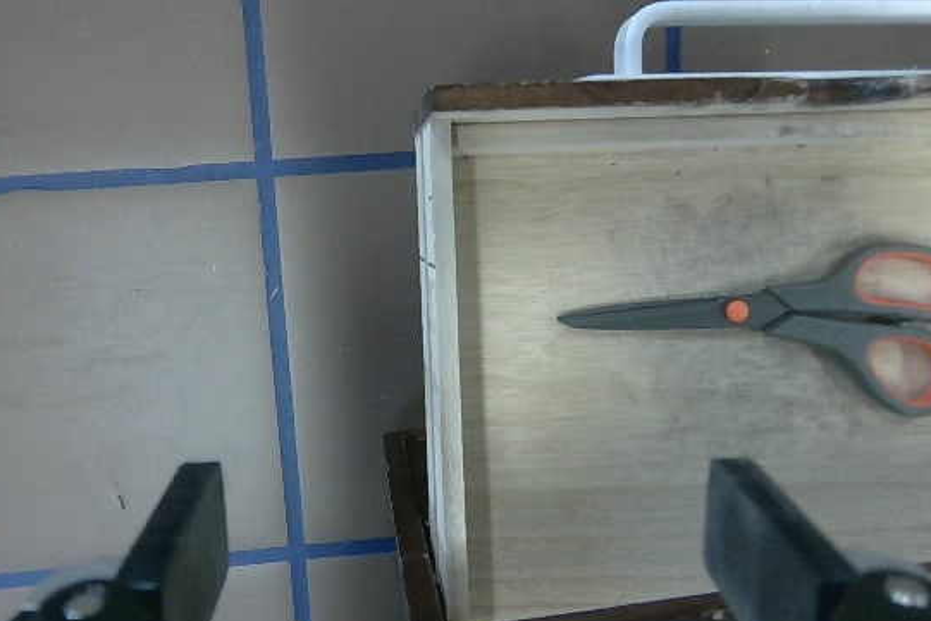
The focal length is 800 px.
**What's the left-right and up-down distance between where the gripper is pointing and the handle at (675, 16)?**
Right by 9.1 cm and up by 10.5 cm

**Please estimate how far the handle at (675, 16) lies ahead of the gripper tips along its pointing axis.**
18.9 cm

